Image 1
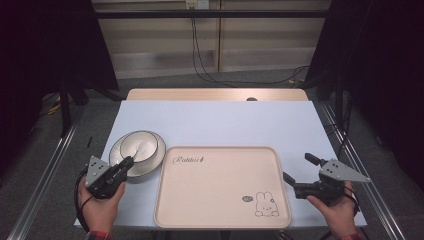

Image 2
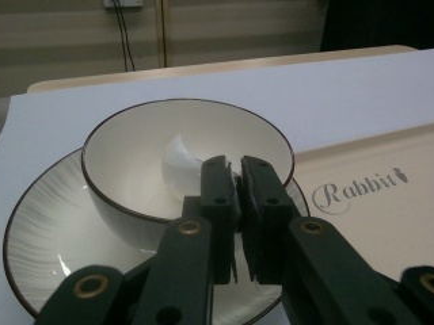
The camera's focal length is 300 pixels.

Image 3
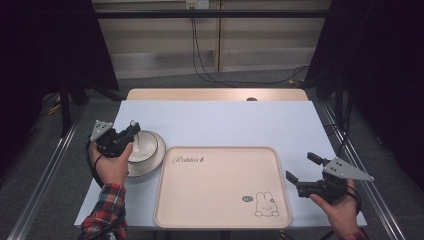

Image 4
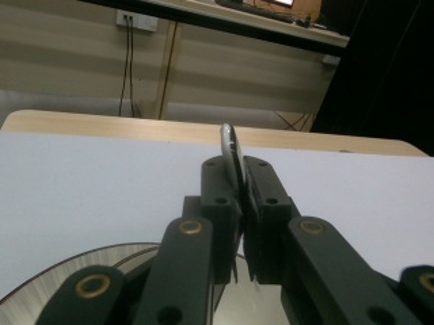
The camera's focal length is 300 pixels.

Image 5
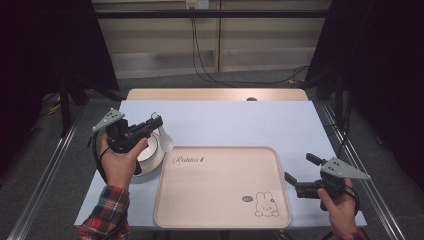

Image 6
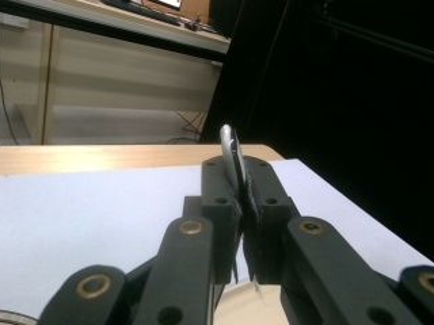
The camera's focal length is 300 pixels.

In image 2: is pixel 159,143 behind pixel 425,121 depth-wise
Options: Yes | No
No
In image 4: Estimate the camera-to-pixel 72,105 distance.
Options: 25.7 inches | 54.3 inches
54.3 inches
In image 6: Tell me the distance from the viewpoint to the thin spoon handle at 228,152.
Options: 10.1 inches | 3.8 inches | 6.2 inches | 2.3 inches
3.8 inches
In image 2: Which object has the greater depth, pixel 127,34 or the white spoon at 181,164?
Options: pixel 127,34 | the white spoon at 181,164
pixel 127,34
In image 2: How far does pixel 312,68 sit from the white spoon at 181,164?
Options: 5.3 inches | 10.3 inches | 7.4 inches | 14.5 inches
14.5 inches
